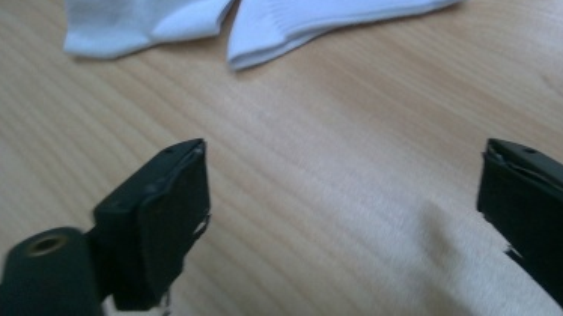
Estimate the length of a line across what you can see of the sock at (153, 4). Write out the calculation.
True size ≈ 8.6 cm
Edges: (66, 9), (231, 1)
Size in the image = √((231 − 66)² + (9 − 1)²) = 165 px
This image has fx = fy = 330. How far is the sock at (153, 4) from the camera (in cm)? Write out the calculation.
Distance = focal length × true size ÷ size in the image = 330 × 8.6 ÷ 165 = 17.2 cm
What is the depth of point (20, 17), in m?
0.209
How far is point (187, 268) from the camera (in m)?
0.132
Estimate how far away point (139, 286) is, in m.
0.065
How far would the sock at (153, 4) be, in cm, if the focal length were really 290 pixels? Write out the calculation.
Distance = focal length × true size ÷ size in the image = 290 × 8.6 ÷ 165 = 15.1 cm
